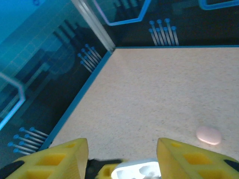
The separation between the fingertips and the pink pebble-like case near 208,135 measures 385 millimeters.
